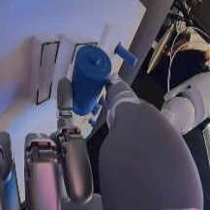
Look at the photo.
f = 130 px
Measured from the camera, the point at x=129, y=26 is 250 millimetres away.
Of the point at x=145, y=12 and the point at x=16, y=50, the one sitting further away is the point at x=145, y=12.
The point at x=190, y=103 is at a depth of 319 millimetres.
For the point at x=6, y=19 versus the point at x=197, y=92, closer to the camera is the point at x=6, y=19.
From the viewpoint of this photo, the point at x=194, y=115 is 329 millimetres away.
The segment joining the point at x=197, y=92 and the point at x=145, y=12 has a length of 225 millimetres.
